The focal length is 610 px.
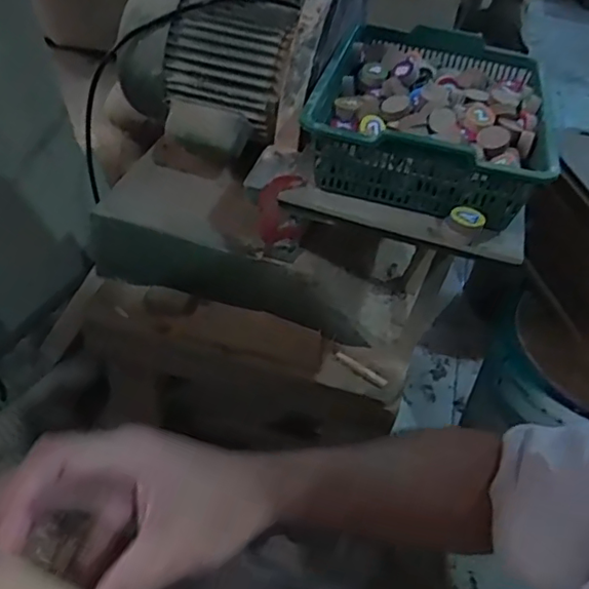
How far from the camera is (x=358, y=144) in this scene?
1.814 feet

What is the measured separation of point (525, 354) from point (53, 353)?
2.623 ft

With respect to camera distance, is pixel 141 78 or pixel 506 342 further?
pixel 506 342

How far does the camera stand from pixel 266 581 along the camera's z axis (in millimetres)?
536

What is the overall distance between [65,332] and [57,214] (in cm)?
26.4

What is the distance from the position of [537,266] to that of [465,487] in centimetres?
53.0

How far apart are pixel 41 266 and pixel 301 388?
0.645 meters

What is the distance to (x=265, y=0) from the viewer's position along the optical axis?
2.540 ft

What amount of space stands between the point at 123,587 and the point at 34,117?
1110mm

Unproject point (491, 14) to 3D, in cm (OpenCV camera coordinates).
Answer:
(53.5, -76.1, 167.1)

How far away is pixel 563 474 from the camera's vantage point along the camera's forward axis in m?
0.353

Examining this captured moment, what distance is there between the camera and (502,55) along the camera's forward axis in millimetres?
745

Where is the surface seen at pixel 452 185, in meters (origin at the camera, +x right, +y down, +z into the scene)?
(0.146, -0.101, 0.568)

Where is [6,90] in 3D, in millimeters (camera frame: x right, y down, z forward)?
(-526, -372, 1122)

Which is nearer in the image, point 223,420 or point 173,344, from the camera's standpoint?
point 173,344

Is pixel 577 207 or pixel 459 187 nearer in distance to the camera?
pixel 459 187

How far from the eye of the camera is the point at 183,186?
3.021 feet

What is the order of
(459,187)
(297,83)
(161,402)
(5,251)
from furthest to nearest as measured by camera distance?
(5,251) > (161,402) > (297,83) > (459,187)

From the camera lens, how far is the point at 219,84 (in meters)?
0.750

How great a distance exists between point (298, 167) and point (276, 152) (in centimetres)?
3.2

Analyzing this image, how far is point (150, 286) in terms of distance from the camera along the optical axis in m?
0.876

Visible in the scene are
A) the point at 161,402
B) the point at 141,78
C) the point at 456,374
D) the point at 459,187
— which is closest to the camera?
the point at 459,187

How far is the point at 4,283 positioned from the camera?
1.134 m
